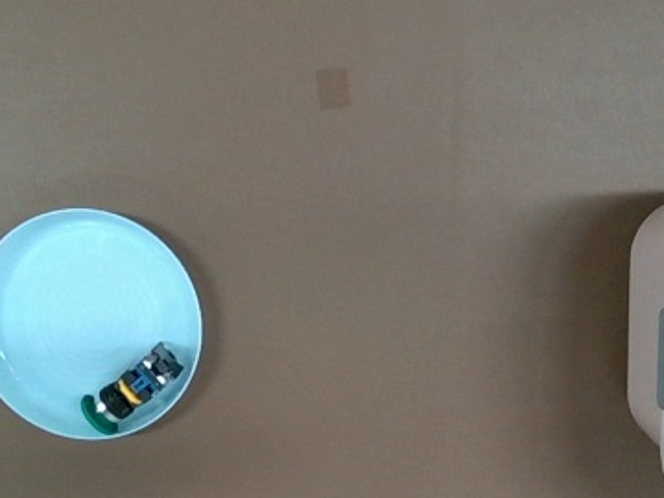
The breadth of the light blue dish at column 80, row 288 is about 18.6cm.
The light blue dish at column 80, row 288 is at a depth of 57.1cm.
